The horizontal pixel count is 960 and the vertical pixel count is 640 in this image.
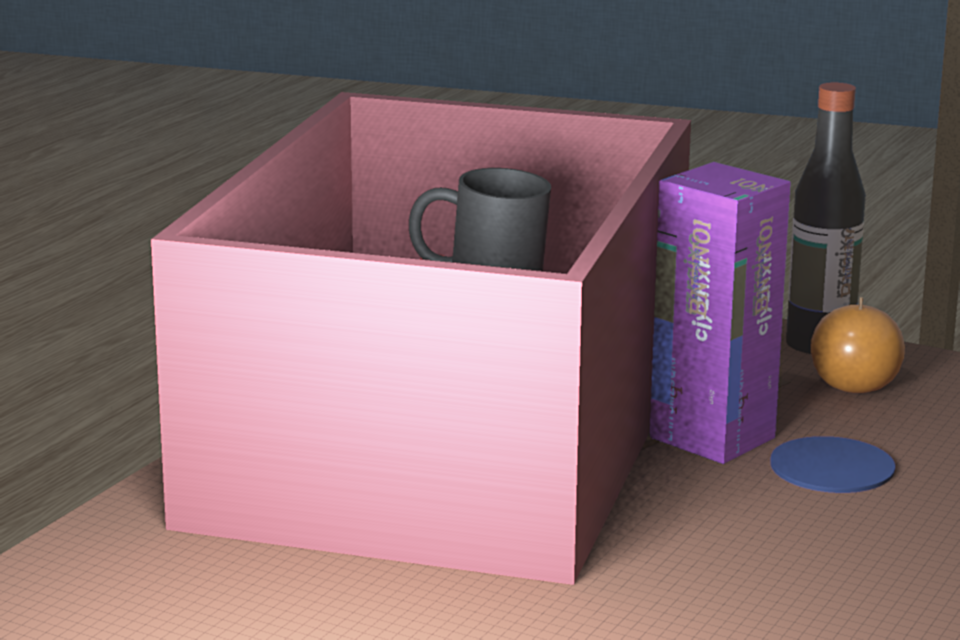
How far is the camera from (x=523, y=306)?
1414 mm

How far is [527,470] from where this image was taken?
57.29 inches

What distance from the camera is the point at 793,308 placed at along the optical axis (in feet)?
6.149

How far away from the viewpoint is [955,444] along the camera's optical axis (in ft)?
5.573

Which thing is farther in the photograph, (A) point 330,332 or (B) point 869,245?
(B) point 869,245

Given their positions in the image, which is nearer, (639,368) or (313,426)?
(313,426)

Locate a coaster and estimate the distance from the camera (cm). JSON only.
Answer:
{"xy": [832, 464], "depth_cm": 165.3}

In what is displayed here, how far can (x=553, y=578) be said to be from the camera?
1479mm

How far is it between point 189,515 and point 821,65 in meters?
3.920

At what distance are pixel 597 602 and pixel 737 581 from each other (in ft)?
0.336

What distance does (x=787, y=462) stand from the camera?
5.431 feet

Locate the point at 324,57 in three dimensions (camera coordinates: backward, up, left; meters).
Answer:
(-5.607, 0.681, 0.404)

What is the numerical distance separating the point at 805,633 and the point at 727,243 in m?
0.321

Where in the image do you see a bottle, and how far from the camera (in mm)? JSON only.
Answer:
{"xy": [826, 221], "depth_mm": 1828}

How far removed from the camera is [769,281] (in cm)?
164.2

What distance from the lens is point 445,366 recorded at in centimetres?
144.4

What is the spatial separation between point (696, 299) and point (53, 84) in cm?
414.9

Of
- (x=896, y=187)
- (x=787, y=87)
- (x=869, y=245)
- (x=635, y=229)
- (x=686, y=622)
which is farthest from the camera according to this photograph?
(x=787, y=87)

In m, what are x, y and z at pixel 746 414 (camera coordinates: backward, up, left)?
(-1.665, -0.073, -0.205)
